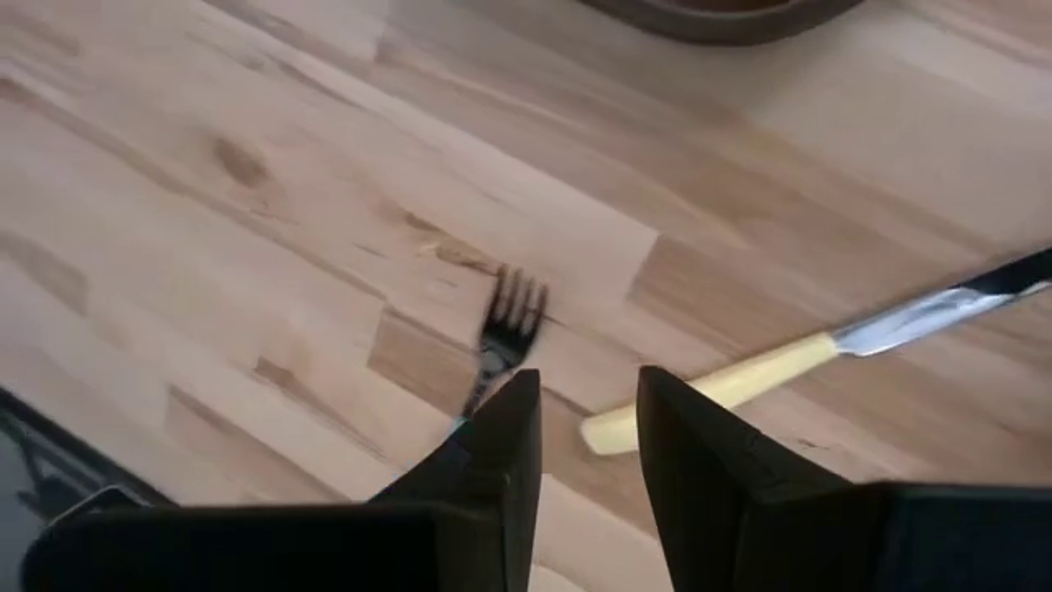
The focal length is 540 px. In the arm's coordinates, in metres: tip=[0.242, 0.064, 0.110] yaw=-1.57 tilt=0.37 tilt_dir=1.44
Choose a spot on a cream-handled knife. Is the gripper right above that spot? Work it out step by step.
Cream-handled knife: at (1021, 278)
Where the gripper would land: (669, 256)
Offset right in the picture: about 0.119 m
Offset up in the picture: about 0.001 m
Picture right, in the arm's axes = (cos(yaw), sin(yaw)) = (cos(-1.57), sin(-1.57)) = (0.001, -1.000)
Picture up, in the arm's axes = (-sin(yaw), cos(yaw)) = (1.000, 0.001)
Move = offset right * picture right + offset up * picture up = 0.119 * (0.001, -1.000) + 0.001 * (1.000, 0.001) = (0.001, -0.119) m
Goal = tip + move = (0.242, 0.064) + (0.001, -0.119) = (0.243, -0.055) m
Distance to move = sqrt(0.001^2 + (-0.119)^2) = 0.119 m
Lined up (within 0.02 m)? 0.119 >= 0.02, so no
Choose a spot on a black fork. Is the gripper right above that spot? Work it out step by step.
Black fork: at (513, 321)
Where the gripper would land: (669, 256)
Offset right in the picture: about -0.067 m
Offset up in the picture: about -0.035 m
Picture right, in the arm's axes = (cos(yaw), sin(yaw)) = (cos(-1.57), sin(-1.57)) = (0.001, -1.000)
Picture up, in the arm's axes = (-sin(yaw), cos(yaw)) = (1.000, 0.001)
Move = offset right * picture right + offset up * picture up = -0.067 * (0.001, -1.000) + (-0.035) * (1.000, 0.001) = (-0.035, 0.067) m
Goal = tip + move = (0.242, 0.064) + (-0.035, 0.067) = (0.207, 0.131) m
Distance to move = sqrt((-0.035)^2 + 0.067^2) = 0.076 m
Lined up (within 0.02 m)? 0.076 >= 0.02, so no
